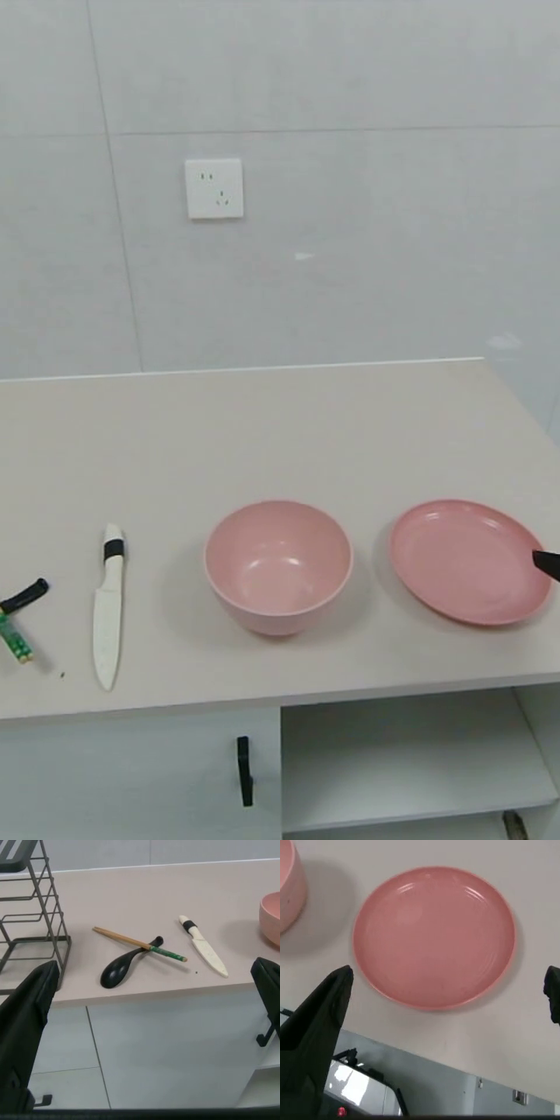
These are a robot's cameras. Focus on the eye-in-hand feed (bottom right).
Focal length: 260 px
distance from camera to the pink plate at (434, 935)? In mm, please. Leave out the unit. 290
How much is the distance from the pink plate at (434, 935) to pixel (444, 966)? In mm, please. Leave out the unit. 40
How far is pixel (502, 963) from pixel (523, 960)? In mm, please. Leave out the unit. 32
How far apart are pixel (443, 1087) and pixel (556, 935) in real space, point to point? In mm, please. Leave out the unit. 804
